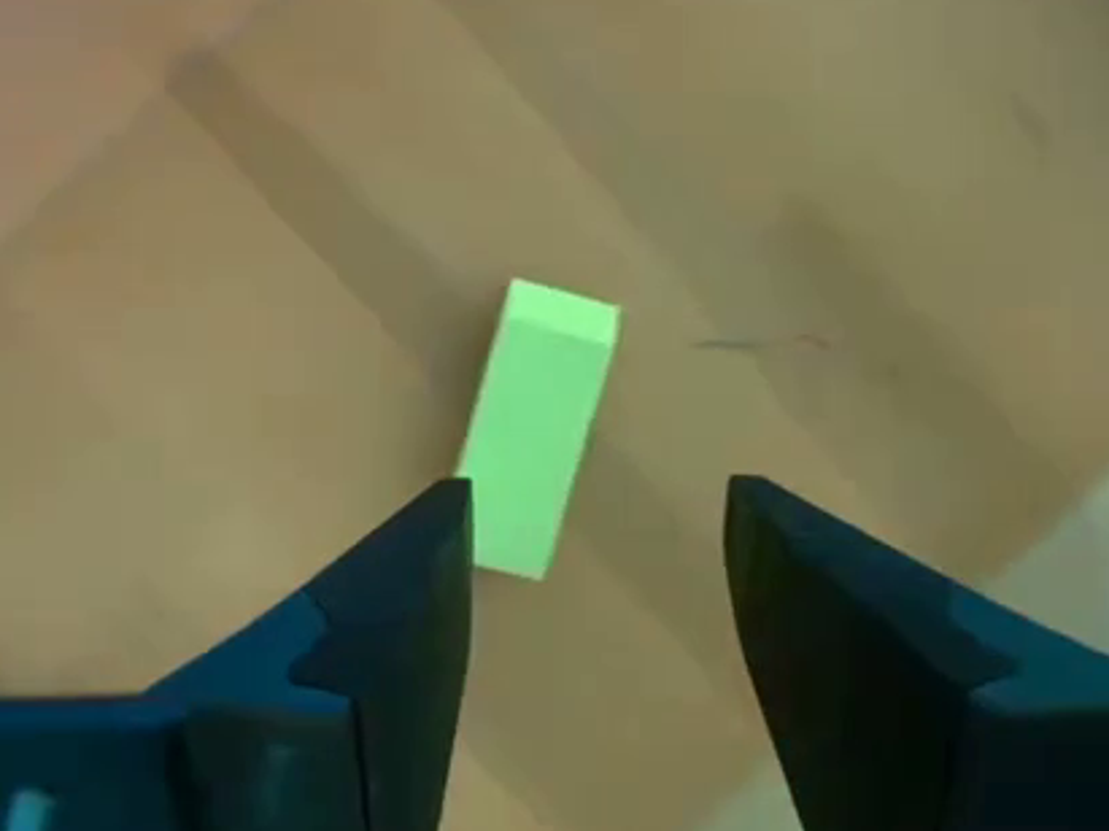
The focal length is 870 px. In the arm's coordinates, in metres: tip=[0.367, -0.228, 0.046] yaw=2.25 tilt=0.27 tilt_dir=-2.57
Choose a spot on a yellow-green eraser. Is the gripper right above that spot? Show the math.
Yellow-green eraser: pixel (554, 338)
Where the gripper would land: (582, 450)
Error right in the picture ≈ -0.005 m
Error up in the picture ≈ 0.019 m
Picture right, in the arm's axes = (cos(yaw), sin(yaw)) = (cos(2.25), sin(2.25)) = (-0.628, 0.778)
Picture up, in the arm's axes = (-sin(yaw), cos(yaw)) = (-0.778, -0.628)
Move = error right × picture right + error up × picture up = -0.005 × (-0.628, 0.778) + 0.019 × (-0.778, -0.628) = (-0.012, -0.016) m
Target = tip + move = (0.367, -0.228) + (-0.012, -0.016) = (0.355, -0.244) m
Length of the move = √((-0.012)² + (-0.016)²) = 0.02000 m
Lined up (within 0.02 m)? 0.02000 ≥ 0.02, so no
